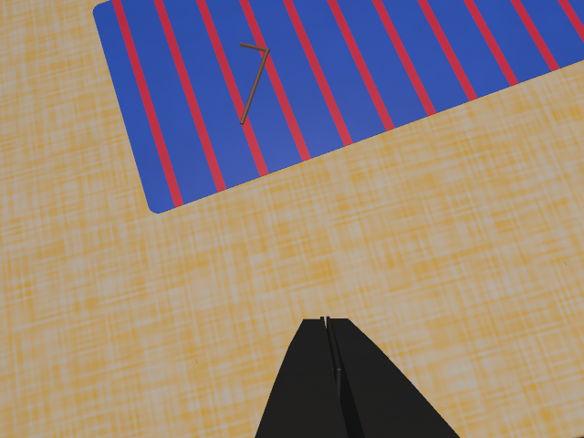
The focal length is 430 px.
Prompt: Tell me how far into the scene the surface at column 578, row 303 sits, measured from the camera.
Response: 0.360 metres

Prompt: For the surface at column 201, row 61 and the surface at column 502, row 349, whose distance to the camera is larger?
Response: the surface at column 201, row 61

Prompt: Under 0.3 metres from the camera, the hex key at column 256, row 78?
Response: nope

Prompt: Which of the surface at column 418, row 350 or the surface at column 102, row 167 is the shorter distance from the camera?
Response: the surface at column 418, row 350

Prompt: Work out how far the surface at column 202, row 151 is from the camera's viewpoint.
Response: 0.411 metres

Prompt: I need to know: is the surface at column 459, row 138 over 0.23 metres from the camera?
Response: yep

